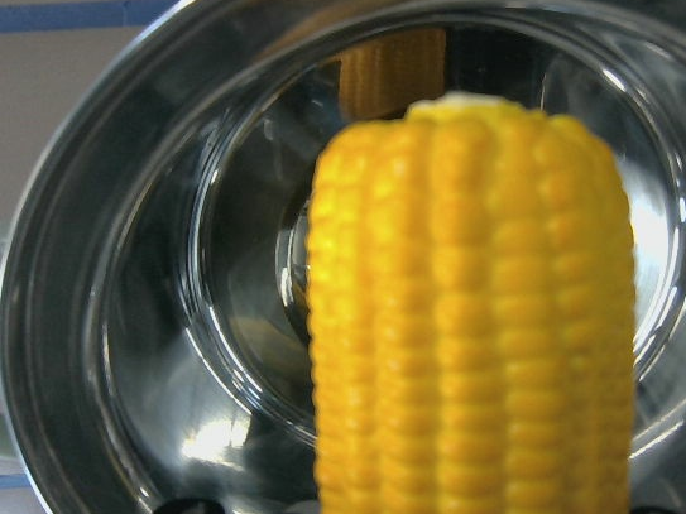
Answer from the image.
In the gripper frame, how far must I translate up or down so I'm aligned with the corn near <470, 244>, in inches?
2.6 inches up
